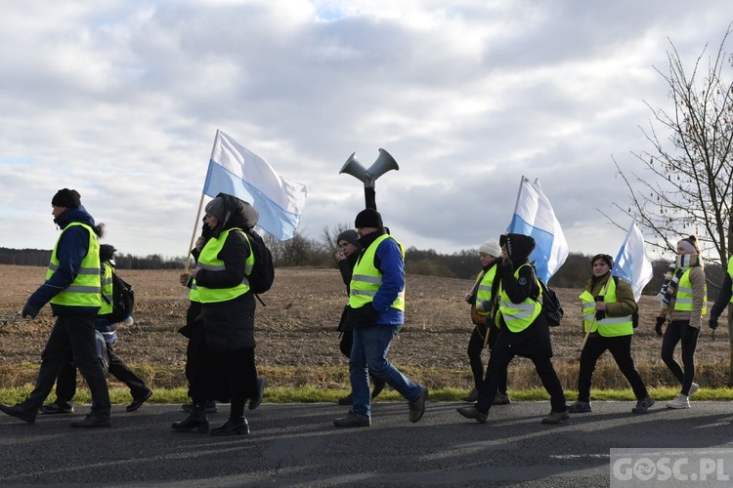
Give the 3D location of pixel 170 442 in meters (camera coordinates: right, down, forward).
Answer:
(-1.57, 1.60, 6.72)

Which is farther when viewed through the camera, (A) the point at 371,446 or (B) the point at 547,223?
(B) the point at 547,223

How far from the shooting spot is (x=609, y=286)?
9.16 meters

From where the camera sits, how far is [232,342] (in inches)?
273

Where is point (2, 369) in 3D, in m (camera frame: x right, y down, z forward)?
(-5.72, 1.97, 13.16)

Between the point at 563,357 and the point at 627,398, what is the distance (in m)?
8.94

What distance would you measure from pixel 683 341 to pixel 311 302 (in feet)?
69.3

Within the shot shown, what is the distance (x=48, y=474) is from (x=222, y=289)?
79.1 inches

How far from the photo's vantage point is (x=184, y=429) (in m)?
7.16

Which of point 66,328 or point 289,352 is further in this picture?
point 289,352

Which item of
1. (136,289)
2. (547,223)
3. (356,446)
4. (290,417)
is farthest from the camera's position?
(136,289)

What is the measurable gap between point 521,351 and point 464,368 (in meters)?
8.29

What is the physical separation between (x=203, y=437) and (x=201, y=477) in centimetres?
131

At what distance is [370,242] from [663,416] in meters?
3.55

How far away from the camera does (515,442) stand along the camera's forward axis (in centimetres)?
695

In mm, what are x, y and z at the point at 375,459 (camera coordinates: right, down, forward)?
(69, 1610, 6250)

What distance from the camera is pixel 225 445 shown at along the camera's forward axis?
6664 mm

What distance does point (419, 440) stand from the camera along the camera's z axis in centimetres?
696

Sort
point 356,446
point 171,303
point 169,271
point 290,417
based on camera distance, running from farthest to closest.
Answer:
point 169,271 > point 171,303 > point 290,417 > point 356,446

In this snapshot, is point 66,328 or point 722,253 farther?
point 722,253

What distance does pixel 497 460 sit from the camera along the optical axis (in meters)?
6.27

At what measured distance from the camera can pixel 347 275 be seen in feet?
29.5

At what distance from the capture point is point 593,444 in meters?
6.93
